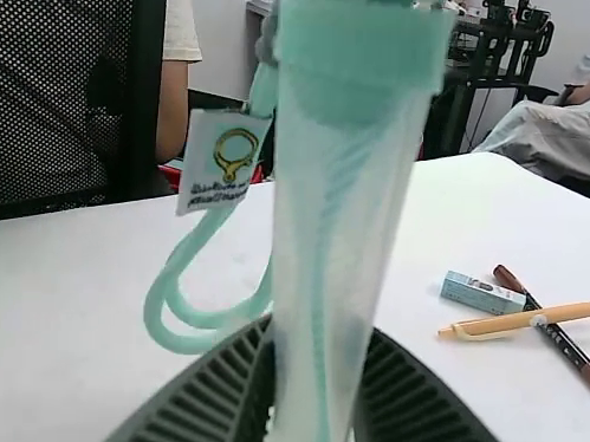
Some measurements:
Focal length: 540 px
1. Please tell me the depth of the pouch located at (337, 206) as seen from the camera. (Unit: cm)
9.9 cm or so.
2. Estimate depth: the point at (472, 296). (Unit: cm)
Approximately 44.7 cm.
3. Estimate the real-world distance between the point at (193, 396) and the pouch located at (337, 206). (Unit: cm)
I get 4.6 cm.
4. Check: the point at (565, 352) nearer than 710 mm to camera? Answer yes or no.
yes
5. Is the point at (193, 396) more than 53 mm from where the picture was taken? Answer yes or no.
yes
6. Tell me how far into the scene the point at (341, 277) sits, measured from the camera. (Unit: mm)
Around 106 mm.
